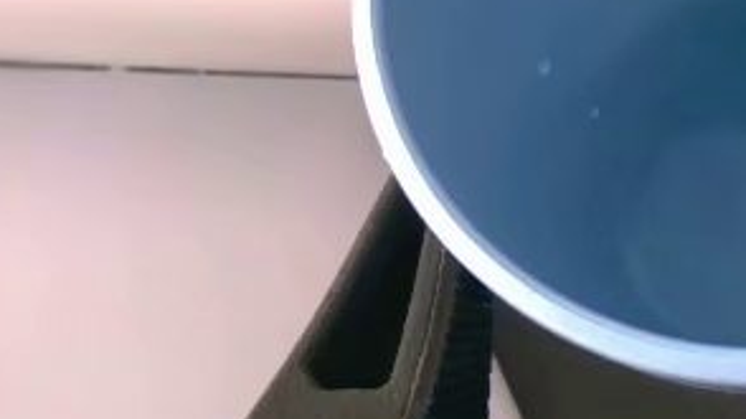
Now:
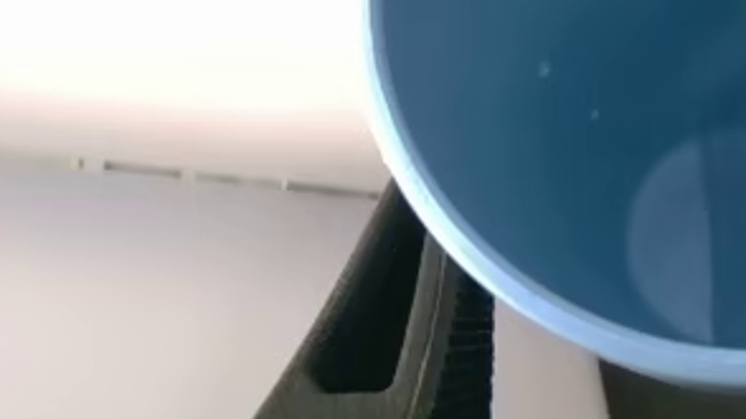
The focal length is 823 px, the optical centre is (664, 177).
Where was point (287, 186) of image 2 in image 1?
out of view
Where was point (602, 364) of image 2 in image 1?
hidden
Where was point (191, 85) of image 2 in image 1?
out of view
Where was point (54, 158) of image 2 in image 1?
out of view
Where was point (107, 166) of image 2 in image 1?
out of view
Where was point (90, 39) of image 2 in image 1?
out of view
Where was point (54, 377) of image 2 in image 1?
out of view
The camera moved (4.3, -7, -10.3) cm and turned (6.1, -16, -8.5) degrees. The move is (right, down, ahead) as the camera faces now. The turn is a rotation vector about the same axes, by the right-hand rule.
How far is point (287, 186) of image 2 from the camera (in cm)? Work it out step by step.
In image 1: out of view, so can't triangulate
Depth ≈ 64.0 cm
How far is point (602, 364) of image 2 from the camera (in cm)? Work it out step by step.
In image 1: hidden, so can't triangulate
Depth ≈ 63.4 cm
